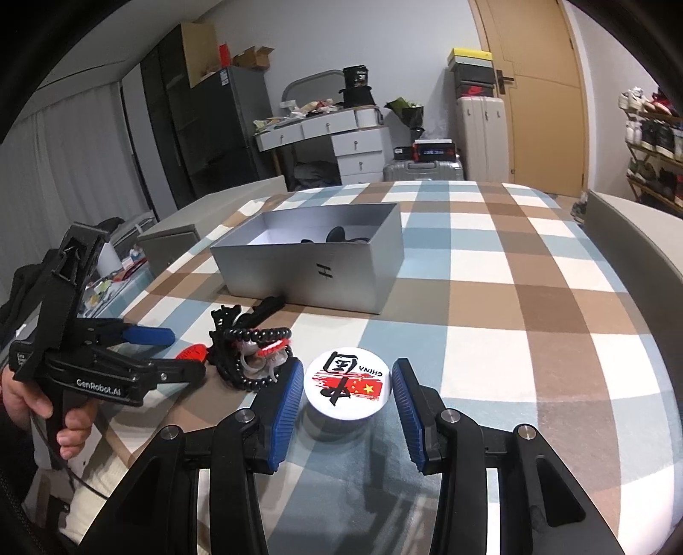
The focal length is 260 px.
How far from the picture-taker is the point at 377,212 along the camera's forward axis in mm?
259

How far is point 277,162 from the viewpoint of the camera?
189.0cm

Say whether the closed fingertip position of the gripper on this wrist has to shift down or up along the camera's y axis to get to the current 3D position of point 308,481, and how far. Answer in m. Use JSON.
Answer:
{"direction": "down", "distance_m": 0.062}

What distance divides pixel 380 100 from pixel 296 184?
0.986 m

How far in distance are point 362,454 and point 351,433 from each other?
0.050 ft

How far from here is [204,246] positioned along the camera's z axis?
46.6 centimetres

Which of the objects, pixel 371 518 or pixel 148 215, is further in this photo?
pixel 148 215

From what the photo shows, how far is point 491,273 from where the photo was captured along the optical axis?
0.230 metres

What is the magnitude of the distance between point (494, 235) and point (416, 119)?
1.730 meters

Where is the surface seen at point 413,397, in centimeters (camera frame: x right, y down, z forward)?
(2.2, 3.5, 8.5)

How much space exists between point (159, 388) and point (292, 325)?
142 millimetres

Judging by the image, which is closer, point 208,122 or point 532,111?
point 532,111

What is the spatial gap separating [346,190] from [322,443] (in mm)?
560

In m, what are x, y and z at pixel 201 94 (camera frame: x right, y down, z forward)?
(-1.240, -1.696, 1.443)

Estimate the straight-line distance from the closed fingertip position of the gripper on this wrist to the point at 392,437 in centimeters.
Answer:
4.7

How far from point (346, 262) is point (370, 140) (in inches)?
64.99

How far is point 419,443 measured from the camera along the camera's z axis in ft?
0.218

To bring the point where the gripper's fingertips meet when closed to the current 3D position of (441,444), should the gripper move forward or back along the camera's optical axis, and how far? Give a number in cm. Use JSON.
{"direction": "back", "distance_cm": 6.4}

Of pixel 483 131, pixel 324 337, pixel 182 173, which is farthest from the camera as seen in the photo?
pixel 182 173

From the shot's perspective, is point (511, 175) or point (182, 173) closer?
point (511, 175)

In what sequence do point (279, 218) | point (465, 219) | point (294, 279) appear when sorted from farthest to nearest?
point (465, 219) > point (279, 218) > point (294, 279)

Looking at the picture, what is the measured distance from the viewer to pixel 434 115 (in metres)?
1.603

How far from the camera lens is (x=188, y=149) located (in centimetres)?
188.6

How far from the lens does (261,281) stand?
24.7cm

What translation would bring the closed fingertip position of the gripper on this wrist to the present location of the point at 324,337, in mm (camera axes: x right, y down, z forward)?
(-21, -4, 76)

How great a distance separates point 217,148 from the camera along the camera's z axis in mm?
1767

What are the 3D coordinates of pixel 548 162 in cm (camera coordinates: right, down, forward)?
(162.2, -109.8, 147.1)
